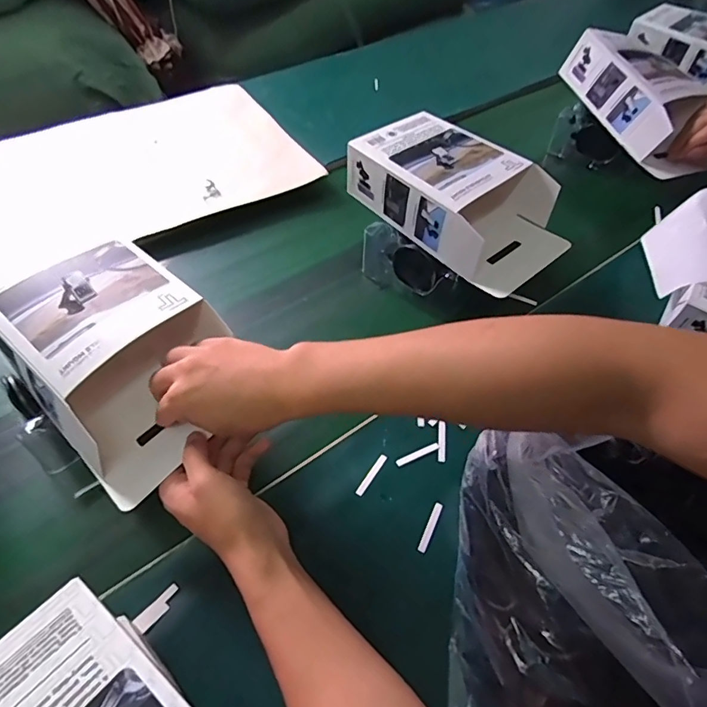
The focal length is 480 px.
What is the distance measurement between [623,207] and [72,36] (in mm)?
1402

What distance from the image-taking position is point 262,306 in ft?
1.978

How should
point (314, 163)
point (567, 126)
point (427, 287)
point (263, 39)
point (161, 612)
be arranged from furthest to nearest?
point (263, 39), point (567, 126), point (314, 163), point (427, 287), point (161, 612)

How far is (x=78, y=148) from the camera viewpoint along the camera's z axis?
30.87 inches

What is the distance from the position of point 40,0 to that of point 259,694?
5.185 feet

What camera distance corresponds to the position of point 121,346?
391 millimetres

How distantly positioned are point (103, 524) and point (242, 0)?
1.568 metres

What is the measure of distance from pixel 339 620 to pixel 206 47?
5.421 feet

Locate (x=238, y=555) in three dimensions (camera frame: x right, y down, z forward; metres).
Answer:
(-0.082, 0.145, 0.350)

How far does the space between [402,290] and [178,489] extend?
350 millimetres

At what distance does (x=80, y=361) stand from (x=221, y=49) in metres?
1.470

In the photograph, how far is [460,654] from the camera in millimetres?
363

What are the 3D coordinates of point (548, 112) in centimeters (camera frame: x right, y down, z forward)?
(32.6, -40.2, 78.5)

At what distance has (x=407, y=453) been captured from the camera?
46.7 centimetres

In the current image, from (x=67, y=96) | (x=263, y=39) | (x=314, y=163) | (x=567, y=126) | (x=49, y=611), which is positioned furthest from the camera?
(x=263, y=39)

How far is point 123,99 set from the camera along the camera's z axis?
1328 millimetres

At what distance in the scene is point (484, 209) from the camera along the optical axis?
0.609 m

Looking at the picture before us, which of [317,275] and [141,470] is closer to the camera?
[141,470]

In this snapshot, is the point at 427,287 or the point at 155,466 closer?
the point at 155,466

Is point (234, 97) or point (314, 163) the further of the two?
point (234, 97)

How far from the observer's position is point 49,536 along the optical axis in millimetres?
431

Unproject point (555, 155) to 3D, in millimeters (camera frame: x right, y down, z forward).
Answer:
(347, -340, 806)

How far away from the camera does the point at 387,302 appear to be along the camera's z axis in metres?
0.598
